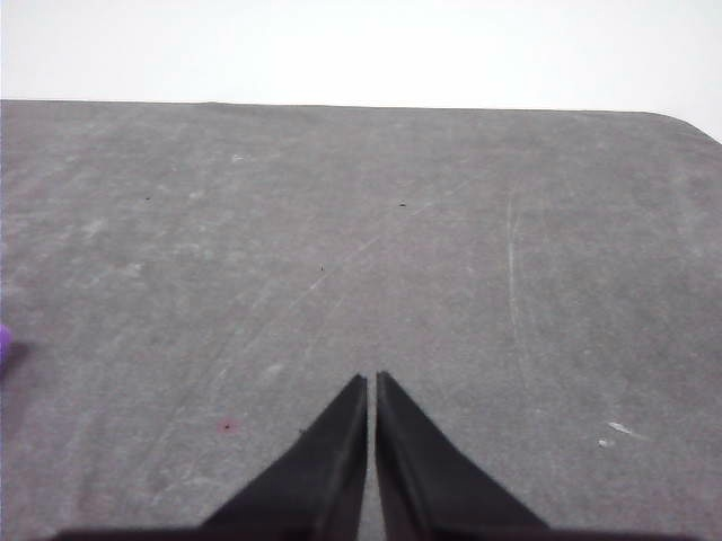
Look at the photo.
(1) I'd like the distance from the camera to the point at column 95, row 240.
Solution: 39 cm
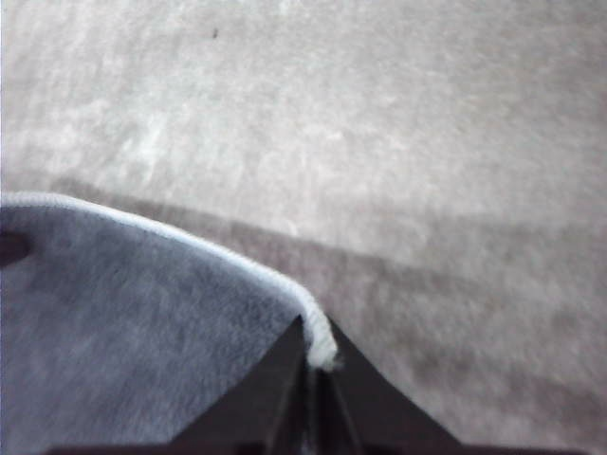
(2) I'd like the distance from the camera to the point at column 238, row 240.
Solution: 16 cm
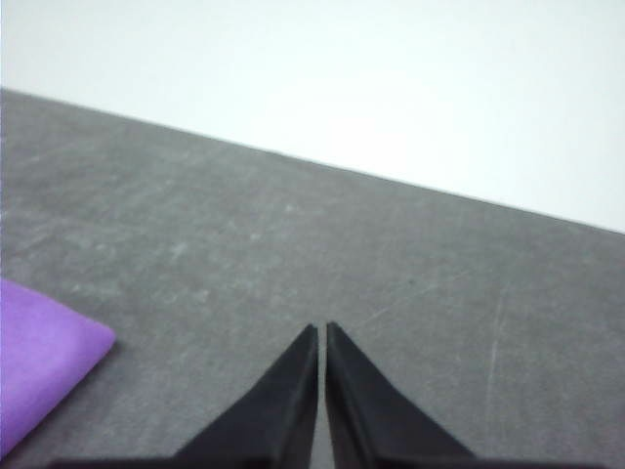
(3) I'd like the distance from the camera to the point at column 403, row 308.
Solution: 44 cm
